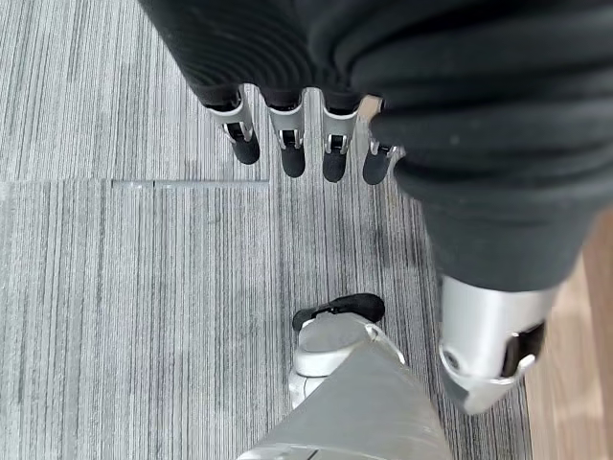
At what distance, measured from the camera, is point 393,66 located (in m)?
0.05

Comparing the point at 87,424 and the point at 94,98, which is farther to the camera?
the point at 94,98

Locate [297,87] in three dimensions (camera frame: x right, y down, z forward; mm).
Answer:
(-4, -39, 74)

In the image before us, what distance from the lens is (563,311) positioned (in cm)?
51.7

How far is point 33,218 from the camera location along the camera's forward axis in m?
0.52

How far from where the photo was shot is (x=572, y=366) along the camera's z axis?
50.7 cm

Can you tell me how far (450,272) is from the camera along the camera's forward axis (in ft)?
0.20

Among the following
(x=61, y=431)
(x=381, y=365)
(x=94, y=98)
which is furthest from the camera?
(x=94, y=98)

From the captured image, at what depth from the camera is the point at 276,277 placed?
21.28 inches

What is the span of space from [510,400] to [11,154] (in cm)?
99.7

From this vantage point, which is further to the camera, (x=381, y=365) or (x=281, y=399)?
(x=281, y=399)

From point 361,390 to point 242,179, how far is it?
1.541ft

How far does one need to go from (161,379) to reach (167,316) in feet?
0.34

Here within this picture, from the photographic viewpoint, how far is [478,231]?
0.168 ft

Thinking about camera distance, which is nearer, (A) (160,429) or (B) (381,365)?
(B) (381,365)

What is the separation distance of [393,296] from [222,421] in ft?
1.19

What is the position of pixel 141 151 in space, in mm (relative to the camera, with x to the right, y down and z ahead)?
(-312, -173, 549)

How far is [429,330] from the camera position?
1.811 ft

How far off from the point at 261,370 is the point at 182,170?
385mm

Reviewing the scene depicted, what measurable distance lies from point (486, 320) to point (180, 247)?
1.790ft

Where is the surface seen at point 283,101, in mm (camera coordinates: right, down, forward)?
(-12, -58, 120)

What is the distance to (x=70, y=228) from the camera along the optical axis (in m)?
0.52

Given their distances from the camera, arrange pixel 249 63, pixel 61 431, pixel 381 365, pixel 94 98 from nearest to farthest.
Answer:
pixel 249 63, pixel 381 365, pixel 61 431, pixel 94 98
